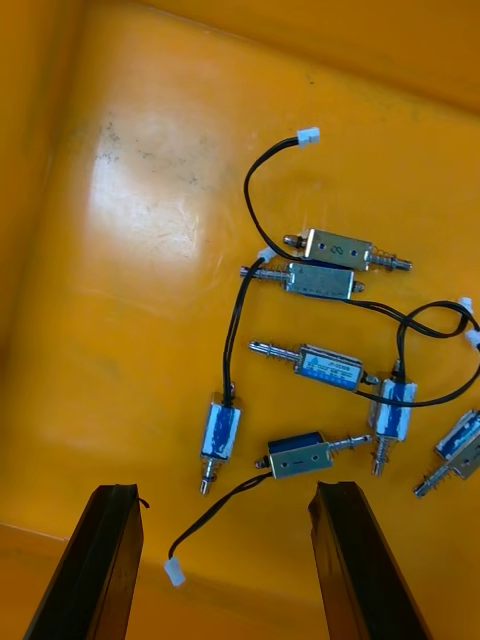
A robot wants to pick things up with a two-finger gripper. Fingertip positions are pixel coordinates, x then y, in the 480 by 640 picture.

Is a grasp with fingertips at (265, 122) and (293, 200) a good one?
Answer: Yes

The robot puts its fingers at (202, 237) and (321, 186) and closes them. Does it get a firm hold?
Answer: No

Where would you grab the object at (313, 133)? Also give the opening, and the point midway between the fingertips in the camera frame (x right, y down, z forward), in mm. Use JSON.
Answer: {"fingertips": [[262, 133], [284, 193]], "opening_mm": 28, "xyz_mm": [19, -66, 177]}

